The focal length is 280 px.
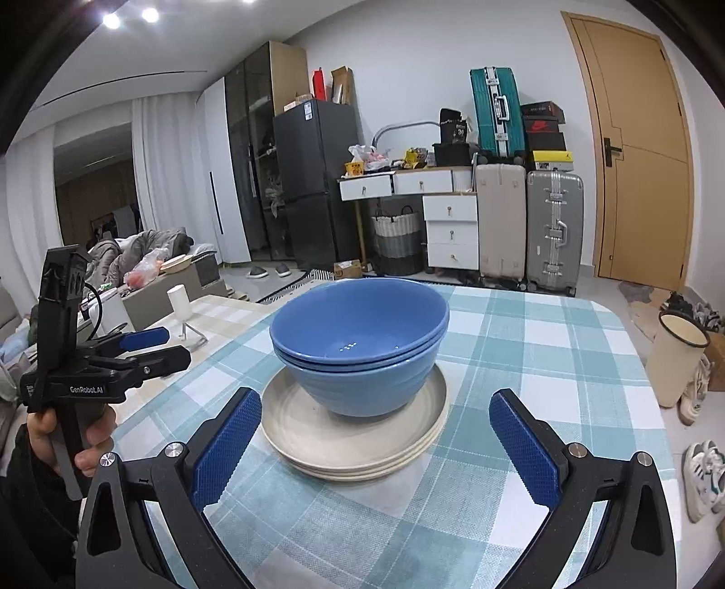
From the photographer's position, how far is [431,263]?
205.0 centimetres

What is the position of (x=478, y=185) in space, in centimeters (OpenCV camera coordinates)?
(67.1, -83.1, 159.2)

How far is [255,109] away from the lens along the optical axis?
2198 mm

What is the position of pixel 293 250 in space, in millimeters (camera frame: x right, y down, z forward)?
(-826, -625, 2678)

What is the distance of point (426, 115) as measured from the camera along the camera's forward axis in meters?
1.922

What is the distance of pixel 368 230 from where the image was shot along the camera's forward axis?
2403 mm

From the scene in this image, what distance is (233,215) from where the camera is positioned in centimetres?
302.0

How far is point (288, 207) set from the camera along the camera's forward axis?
8.015 ft

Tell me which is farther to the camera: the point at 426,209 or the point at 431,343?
the point at 426,209

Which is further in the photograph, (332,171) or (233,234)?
(233,234)

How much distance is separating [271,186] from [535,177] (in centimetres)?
247.3

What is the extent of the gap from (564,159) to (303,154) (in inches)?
81.01

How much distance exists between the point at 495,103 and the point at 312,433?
1.994 m

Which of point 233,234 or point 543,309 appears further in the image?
point 233,234

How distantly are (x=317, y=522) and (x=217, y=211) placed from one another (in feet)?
12.891

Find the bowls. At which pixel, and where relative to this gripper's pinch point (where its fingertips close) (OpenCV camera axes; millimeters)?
[358, 335], offset (-23, -6, 235)

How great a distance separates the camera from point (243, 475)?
0.805 ft

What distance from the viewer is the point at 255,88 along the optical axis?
2.057 meters
